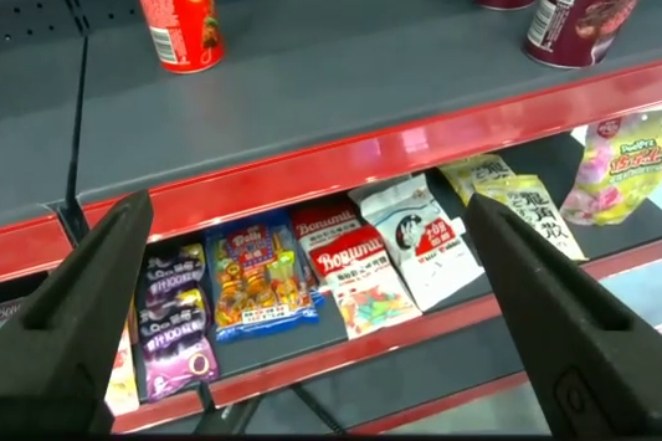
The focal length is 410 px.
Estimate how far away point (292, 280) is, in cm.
68.3
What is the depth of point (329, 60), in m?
0.387
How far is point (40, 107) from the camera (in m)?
0.392
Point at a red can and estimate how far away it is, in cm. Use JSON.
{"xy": [178, 13], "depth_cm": 35.5}
